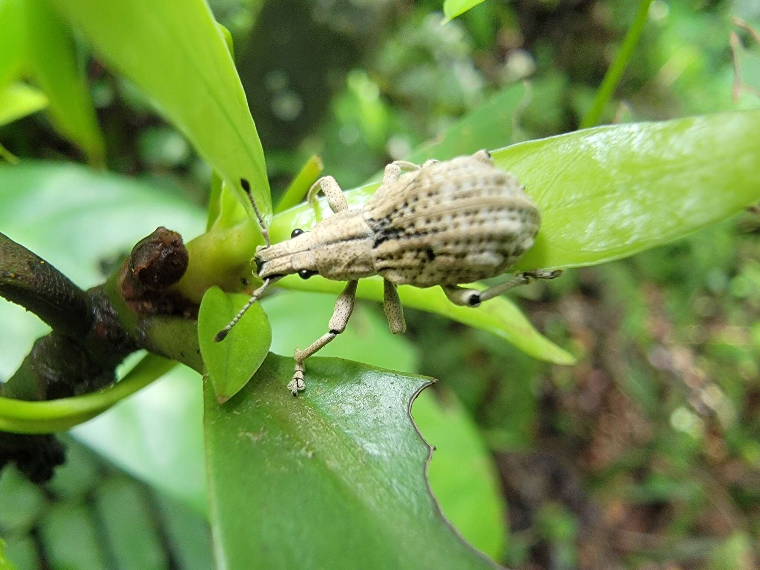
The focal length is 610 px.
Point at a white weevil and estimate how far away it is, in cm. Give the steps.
Pixel: (409, 239)
Endpoints: (215, 339), (534, 205)
Size in the image = sqrt((534 - 215)^2 + (339 - 205)^2) = 346 px
Physical size: about 1.9 cm
Depth = focal length * physical size / size in the image = 610 * 1.9 / 346 = 3.3 cm
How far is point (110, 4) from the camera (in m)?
0.02
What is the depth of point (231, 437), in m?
0.02
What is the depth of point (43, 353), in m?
0.03
